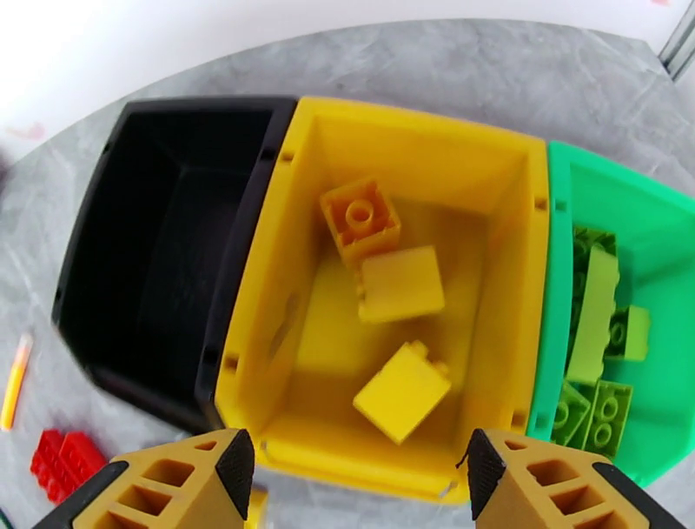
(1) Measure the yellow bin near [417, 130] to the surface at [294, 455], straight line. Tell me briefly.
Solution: Around 15.9 centimeters.
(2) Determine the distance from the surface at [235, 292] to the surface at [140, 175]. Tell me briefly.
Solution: roughly 12.8 centimeters
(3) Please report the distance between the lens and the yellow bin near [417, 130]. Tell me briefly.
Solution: Somewhere near 15.5 centimeters.
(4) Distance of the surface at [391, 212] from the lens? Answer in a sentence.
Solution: The surface at [391, 212] sits about 17.8 centimeters away.
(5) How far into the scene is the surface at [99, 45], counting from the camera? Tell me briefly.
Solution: Around 20.9 centimeters.
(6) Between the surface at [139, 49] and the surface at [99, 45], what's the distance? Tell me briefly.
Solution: Roughly 4.2 centimeters in a straight line.
